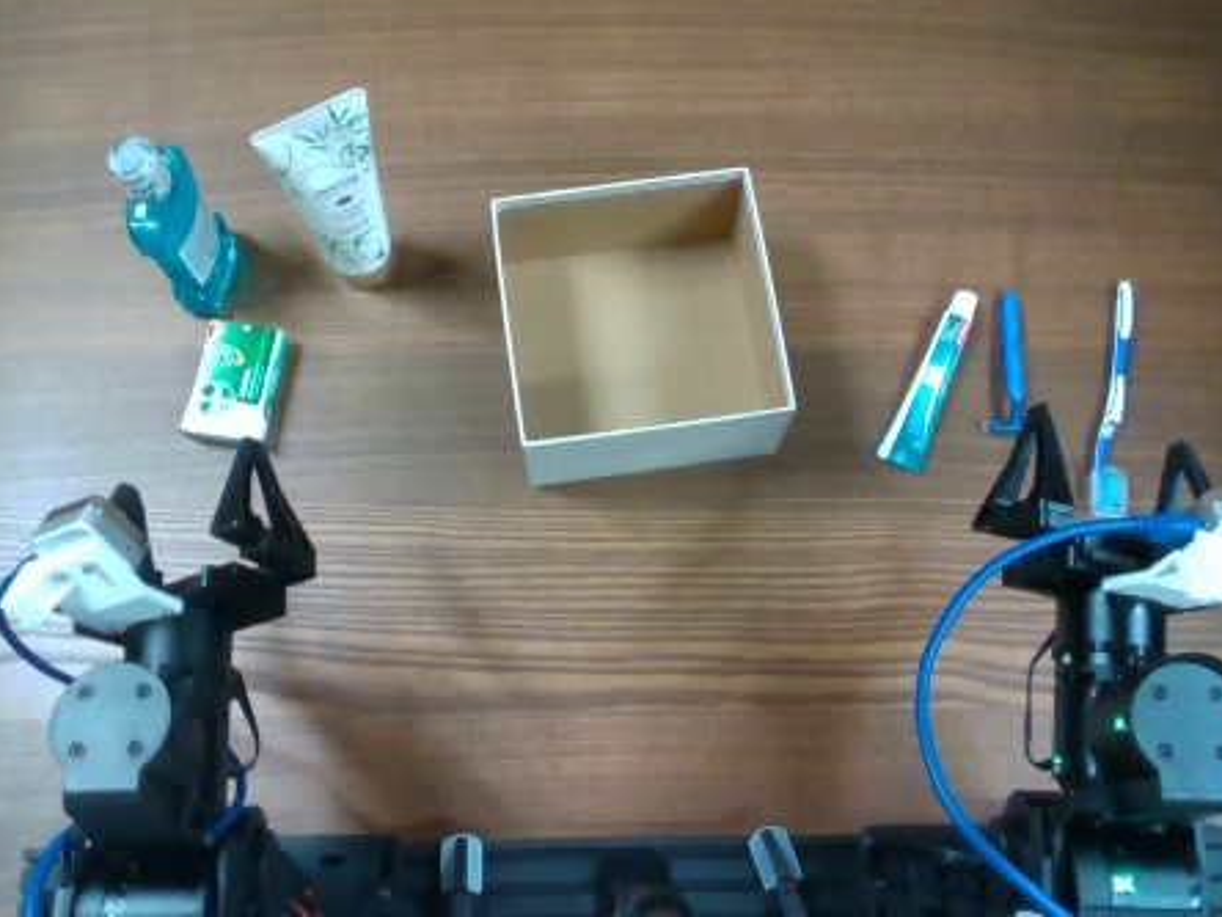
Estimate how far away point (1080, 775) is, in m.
0.664
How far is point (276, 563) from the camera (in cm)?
70.2
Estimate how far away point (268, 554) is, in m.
0.692
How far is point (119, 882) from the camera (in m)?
0.616
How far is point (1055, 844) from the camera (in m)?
0.644
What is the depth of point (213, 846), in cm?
64.9
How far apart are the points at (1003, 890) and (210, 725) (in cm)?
45.2
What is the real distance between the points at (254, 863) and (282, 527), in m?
0.186
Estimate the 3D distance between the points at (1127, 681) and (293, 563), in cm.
43.9
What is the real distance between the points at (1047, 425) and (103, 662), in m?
0.514
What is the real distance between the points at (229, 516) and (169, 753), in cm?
13.6
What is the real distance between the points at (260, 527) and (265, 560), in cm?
2.2
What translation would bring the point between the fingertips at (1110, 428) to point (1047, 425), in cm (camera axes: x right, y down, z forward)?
-4.8, -0.2, -3.1
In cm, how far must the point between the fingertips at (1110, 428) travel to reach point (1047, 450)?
7.0
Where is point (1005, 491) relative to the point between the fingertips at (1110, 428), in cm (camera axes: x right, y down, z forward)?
-6.7, 3.6, -1.7
